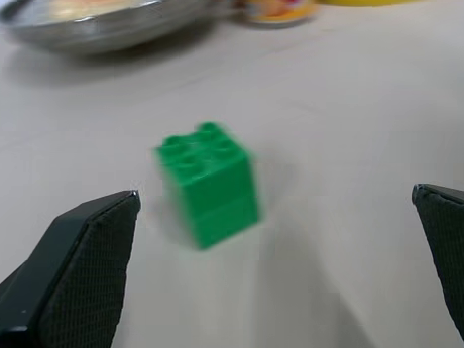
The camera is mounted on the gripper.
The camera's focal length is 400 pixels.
- What's the biggest dimension of the green cube?
- The estimated length of the green cube is 48 millimeters.
- what depth is the green cube at
- Seen from the camera, the green cube lies at a depth of 155 millimeters.
- Width of the green cube please.
- The breadth of the green cube is about 32 millimeters.
